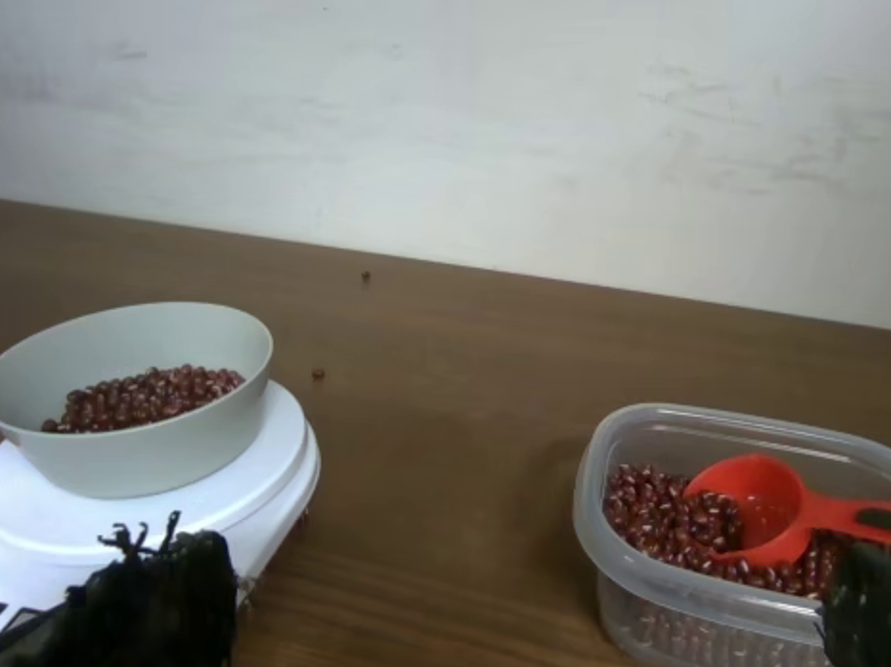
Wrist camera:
Q: How far from the tips of my gripper is the red plastic scoop at pixel column 784, row 509?
(a) 2.3 inches (b) 4.5 inches (c) 8.8 inches
A: c
Q: Do you need to move left to be aligned with the bowl at pixel column 134, row 461?
(a) No (b) Yes
A: b
Q: Would the gripper have to move left or right to meet the scale at pixel column 20, row 551?
(a) left (b) right
A: a
Q: Estimate how far from the lens the scale at pixel column 20, row 551 is.
(a) 22.2 inches (b) 10.1 inches (c) 4.6 inches
A: b
Q: 2.3 inches forward along the gripper axis — would that still leave it short of the bowl at pixel column 134, row 461?
(a) No (b) Yes
A: b
